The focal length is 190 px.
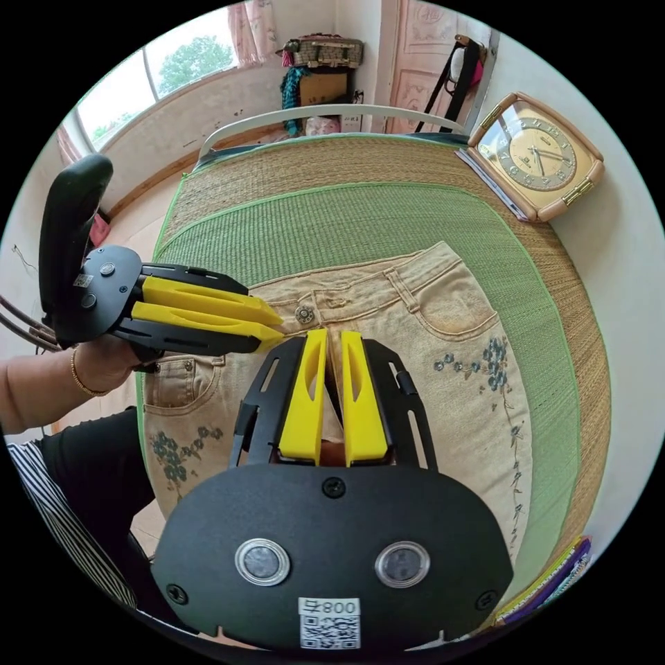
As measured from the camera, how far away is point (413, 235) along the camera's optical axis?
0.255 metres

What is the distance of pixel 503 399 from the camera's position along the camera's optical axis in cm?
17.6

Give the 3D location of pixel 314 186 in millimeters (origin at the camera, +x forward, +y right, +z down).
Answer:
(279, -35, -265)

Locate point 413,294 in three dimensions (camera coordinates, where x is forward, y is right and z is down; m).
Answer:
(0.217, 0.095, -0.052)

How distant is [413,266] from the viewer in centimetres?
22.4

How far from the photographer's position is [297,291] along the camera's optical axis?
0.211 meters

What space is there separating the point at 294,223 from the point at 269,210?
54 millimetres

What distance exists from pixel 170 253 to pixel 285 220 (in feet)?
0.639

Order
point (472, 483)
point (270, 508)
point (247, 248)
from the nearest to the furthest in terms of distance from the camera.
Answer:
point (270, 508), point (472, 483), point (247, 248)

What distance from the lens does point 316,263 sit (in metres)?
0.232

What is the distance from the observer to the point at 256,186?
10.70 inches

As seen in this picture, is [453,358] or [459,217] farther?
[459,217]

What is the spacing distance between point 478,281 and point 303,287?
254 millimetres

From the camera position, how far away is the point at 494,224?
283mm

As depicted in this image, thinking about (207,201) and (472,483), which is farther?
(207,201)

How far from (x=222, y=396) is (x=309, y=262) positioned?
185 millimetres

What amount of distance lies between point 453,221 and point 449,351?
24.7 centimetres

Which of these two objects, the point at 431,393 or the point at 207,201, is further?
the point at 207,201

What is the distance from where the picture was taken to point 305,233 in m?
0.247

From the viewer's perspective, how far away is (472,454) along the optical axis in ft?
0.544

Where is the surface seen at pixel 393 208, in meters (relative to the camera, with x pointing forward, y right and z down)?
(0.271, 0.098, -0.215)

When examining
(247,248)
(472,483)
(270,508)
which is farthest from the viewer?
(247,248)

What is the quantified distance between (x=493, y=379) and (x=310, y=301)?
234 mm
